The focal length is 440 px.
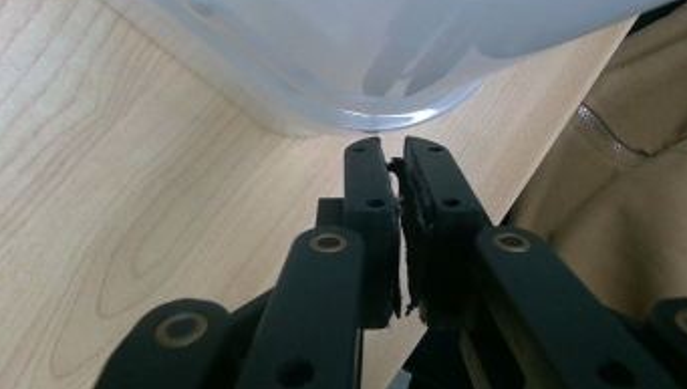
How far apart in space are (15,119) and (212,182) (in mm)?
79

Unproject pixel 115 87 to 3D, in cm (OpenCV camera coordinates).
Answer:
(-9.5, -4.5, 18.4)

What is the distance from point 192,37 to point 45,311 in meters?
0.129

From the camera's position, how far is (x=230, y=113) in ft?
0.639

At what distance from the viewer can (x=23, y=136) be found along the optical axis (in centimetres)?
17.8

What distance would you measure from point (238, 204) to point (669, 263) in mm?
211

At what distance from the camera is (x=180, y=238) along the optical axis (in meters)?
0.193

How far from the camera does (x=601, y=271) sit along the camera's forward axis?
0.239 meters

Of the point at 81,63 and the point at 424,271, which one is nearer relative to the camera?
the point at 424,271

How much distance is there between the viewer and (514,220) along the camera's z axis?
0.935ft

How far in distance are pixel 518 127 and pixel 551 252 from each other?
6.79 inches

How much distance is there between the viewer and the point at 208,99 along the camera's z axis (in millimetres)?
192

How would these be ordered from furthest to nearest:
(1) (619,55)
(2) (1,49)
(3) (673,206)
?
(1) (619,55) > (3) (673,206) > (2) (1,49)

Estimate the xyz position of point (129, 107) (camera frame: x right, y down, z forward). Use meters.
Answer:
(-0.090, -0.037, 0.185)

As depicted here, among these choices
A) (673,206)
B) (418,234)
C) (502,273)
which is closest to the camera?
(502,273)

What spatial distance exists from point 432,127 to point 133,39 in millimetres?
141

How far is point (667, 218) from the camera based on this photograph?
0.707 ft

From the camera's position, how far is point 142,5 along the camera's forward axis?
0.184 m

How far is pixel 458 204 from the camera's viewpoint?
0.087 m

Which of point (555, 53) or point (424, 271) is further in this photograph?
point (555, 53)

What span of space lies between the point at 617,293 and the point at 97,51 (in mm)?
279

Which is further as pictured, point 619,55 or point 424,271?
point 619,55

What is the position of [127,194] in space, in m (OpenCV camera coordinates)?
(-0.091, 0.000, 0.188)
